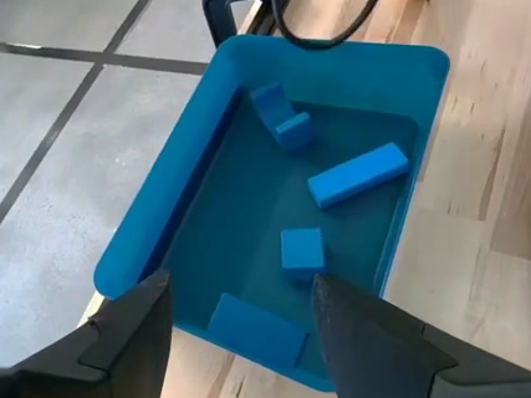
<question>Estimate depth: the blue block near (x=376, y=167). [centimetres]</question>
<answer>About 31.3 centimeters from the camera.</answer>
<question>Quick one: is the blue block near (x=376, y=167) under 4 centimeters wide?</question>
<answer>yes</answer>
<question>What's the range from the camera to the blue bin near (x=224, y=194), in centimetres?</question>
<answer>Close to 36.2 centimeters.</answer>
<question>What length does the blue block near (x=376, y=167) have, in centimetres?</question>
<answer>Maybe 7.5 centimeters.</answer>
